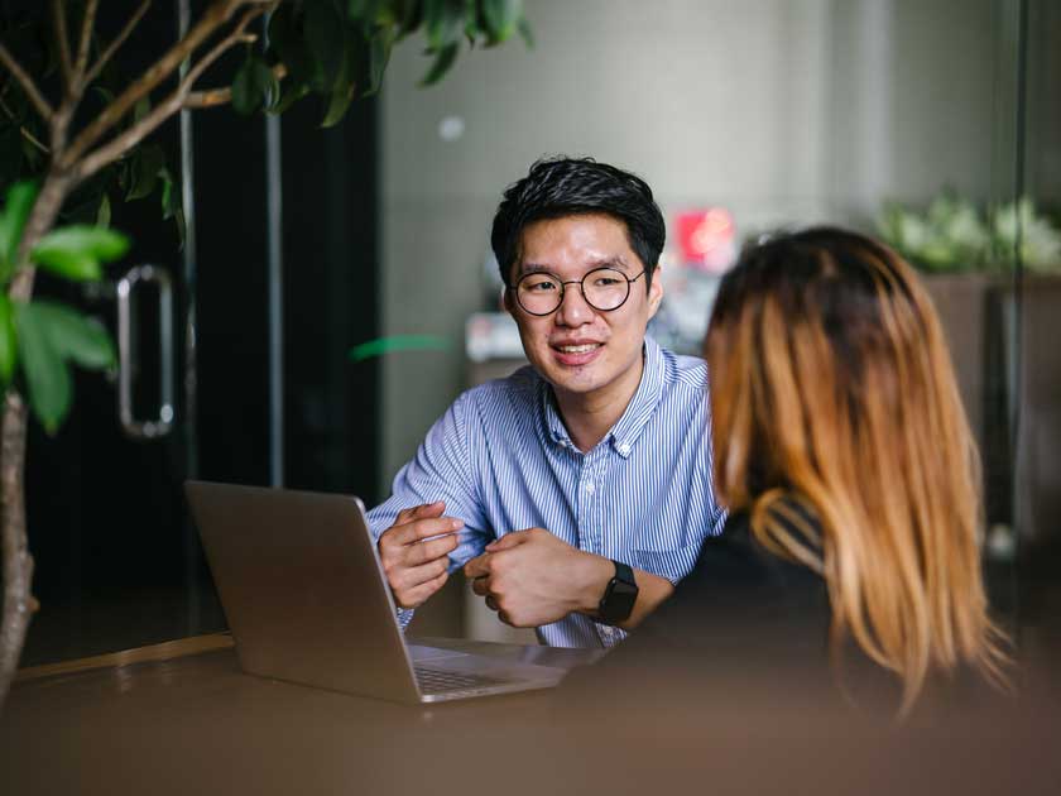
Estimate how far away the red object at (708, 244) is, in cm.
397.1
